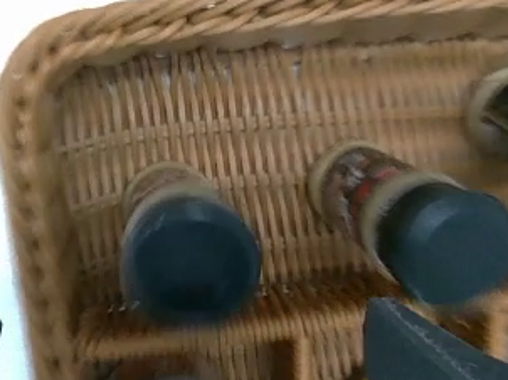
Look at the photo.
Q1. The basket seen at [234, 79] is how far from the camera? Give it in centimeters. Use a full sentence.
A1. The distance from the camera to the basket seen at [234, 79] is 28.5 cm.

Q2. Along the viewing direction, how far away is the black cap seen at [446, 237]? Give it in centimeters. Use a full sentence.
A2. The black cap seen at [446, 237] lies at roughly 20.0 cm from the camera.

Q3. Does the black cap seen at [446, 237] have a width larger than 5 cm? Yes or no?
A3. no

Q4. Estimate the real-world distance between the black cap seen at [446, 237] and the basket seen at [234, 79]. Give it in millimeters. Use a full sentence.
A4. The actual distance between the black cap seen at [446, 237] and the basket seen at [234, 79] is close to 125 mm.

